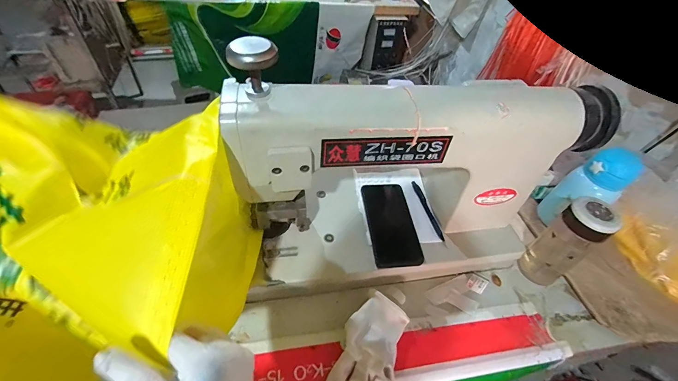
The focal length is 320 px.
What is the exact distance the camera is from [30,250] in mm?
264

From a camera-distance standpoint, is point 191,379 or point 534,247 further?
point 534,247

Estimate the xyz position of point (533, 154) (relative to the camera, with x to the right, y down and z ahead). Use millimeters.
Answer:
(284, -53, 461)

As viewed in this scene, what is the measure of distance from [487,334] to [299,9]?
1.524m

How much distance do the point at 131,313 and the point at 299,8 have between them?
1.557 metres

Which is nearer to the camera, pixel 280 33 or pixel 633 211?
pixel 633 211

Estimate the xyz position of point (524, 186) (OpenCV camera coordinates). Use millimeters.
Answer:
(293, -6, 499)

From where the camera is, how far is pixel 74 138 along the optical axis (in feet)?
1.246

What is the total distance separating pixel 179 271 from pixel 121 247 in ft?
0.187

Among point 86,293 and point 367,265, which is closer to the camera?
point 86,293

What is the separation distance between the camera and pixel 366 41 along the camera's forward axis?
5.588 ft

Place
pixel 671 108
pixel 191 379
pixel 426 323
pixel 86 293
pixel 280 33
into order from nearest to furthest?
pixel 191 379, pixel 86 293, pixel 426 323, pixel 671 108, pixel 280 33

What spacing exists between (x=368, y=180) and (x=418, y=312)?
0.252 m

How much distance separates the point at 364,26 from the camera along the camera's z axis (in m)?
1.650

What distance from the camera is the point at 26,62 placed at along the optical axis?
6.209 feet

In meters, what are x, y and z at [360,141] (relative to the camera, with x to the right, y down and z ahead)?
(0.026, -0.058, 0.377)

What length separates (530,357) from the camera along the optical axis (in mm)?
472

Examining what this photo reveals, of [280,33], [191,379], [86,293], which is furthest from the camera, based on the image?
[280,33]

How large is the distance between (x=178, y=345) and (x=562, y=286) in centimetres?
61.2

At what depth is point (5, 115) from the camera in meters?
0.318

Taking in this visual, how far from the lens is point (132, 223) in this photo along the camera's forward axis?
27.7cm

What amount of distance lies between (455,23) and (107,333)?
1620 millimetres

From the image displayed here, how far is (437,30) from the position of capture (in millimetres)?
1527
